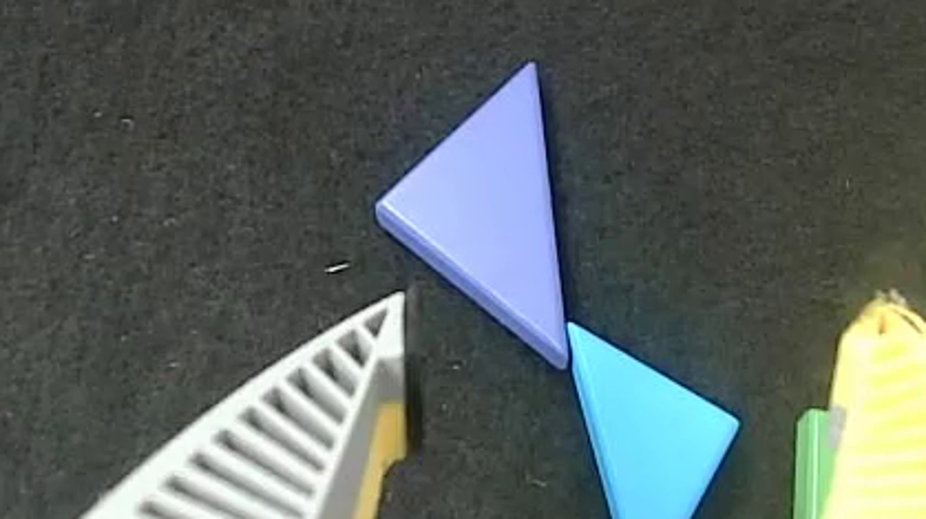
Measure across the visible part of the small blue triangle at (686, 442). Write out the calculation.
Physical span ≈ 2.5 cm
Edges: (598, 467), (737, 429)
Span in the image = √((737 − 598)² + (467 − 429)²) = 144 px
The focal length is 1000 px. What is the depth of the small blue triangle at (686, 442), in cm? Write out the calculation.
Depth = focal length × physical span ÷ span in the image = 1000 × 2.5 ÷ 144 = 17.4 cm
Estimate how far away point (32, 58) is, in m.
0.224
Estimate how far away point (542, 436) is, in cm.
18.0
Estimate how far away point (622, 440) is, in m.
0.173
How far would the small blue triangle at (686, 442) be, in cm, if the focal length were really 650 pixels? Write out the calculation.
Depth = focal length × physical span ÷ span in the image = 650 × 2.5 ÷ 144 = 11.3 cm
